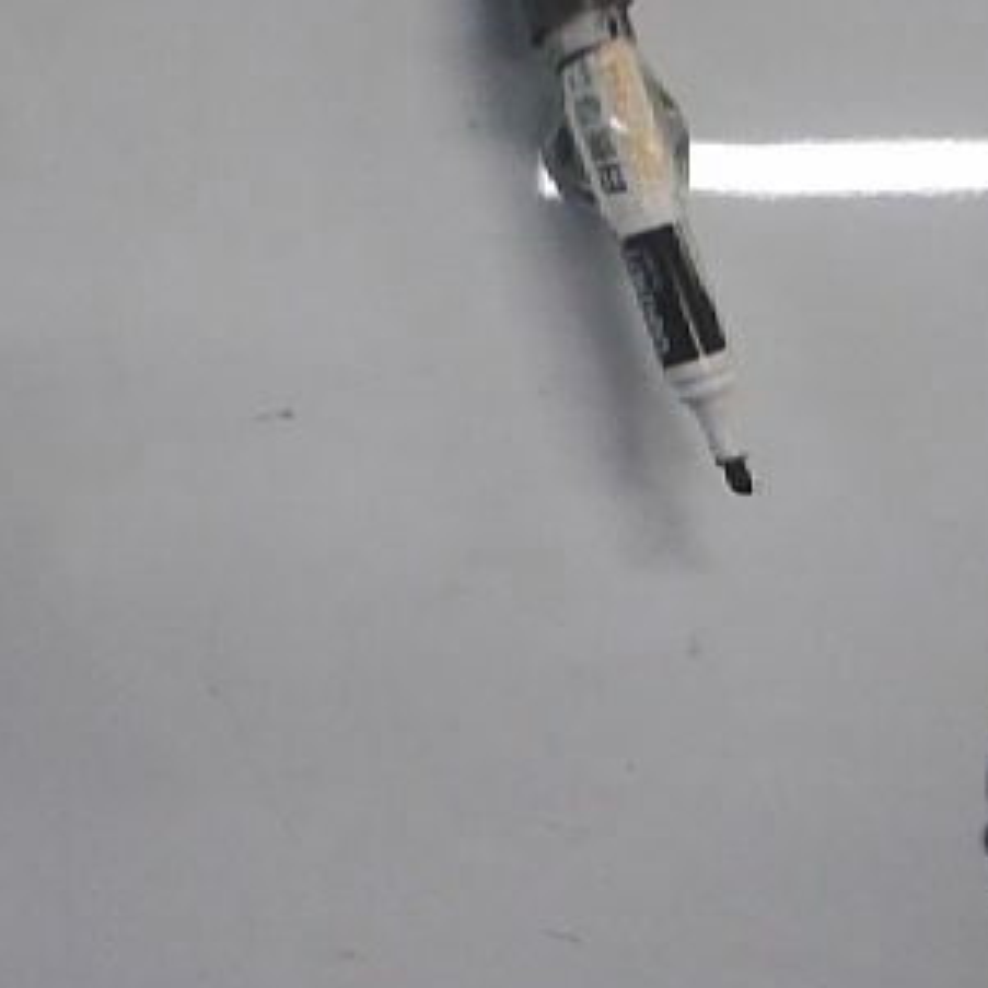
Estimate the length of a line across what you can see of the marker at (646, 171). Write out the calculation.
Physical size ~ 2.5 cm
Edge pixels: (577, 195), (686, 159)
Apparent size = sqrt((686 - 577)**2 + (195 - 159)**2) = 115 px
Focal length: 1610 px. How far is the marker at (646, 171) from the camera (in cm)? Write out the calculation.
Depth = focal length * physical size / apparent size = 1610 * 2.5 / 115 = 35.0 cm
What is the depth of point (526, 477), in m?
0.36
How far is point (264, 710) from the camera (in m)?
0.36
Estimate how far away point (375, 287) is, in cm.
35.4
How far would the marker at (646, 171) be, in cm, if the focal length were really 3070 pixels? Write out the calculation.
Depth = focal length * physical size / apparent size = 3070 * 2.5 / 115 = 66.7 cm
